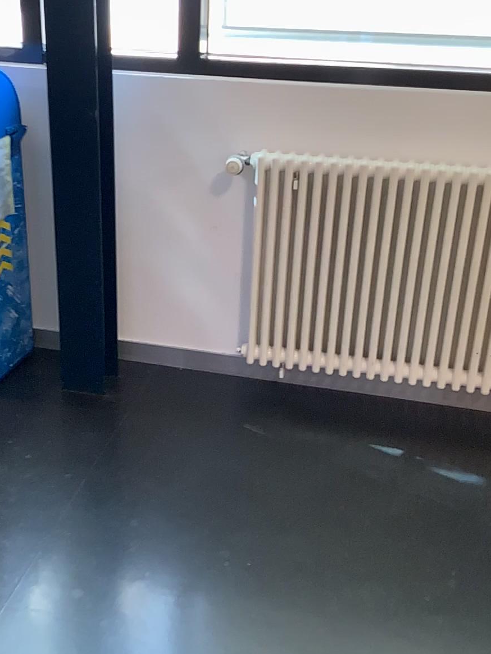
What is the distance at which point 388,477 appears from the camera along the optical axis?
2740 mm

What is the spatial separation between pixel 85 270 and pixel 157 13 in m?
0.86

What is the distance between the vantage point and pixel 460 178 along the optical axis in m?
2.79

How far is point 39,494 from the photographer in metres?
2.55

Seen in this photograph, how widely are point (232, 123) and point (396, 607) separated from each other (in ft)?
5.10

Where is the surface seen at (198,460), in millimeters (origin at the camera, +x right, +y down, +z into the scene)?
(-144, 410, 2765)

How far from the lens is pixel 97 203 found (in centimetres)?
282

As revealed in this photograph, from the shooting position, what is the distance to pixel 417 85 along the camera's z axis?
9.03 feet

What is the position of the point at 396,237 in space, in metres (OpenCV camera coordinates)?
(0.48, -0.29, 2.88)

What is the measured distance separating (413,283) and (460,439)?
1.73ft

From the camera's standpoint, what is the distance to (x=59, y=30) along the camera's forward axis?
2.58 meters

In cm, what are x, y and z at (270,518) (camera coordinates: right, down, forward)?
(7, 54, 252)

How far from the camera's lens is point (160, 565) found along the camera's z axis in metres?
2.31

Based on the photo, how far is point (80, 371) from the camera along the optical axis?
304 cm

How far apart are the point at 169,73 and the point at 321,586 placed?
64.9 inches

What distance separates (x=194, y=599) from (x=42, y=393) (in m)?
1.13

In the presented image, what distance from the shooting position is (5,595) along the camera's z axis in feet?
7.14

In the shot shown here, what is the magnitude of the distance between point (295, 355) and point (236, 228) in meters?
0.48
